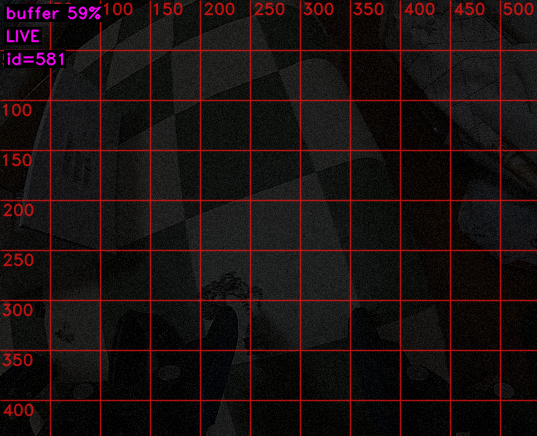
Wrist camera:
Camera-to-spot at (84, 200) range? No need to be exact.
Estimated at 15 centimetres.
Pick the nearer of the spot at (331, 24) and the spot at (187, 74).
The spot at (187, 74), I think.
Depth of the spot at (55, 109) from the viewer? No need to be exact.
I'd estimate 14 centimetres.
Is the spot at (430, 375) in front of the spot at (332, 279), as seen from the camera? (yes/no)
yes
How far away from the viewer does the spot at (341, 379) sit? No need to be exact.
12 centimetres, roughly.
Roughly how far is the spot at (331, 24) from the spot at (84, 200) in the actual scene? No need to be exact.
The distance is about 92 centimetres.
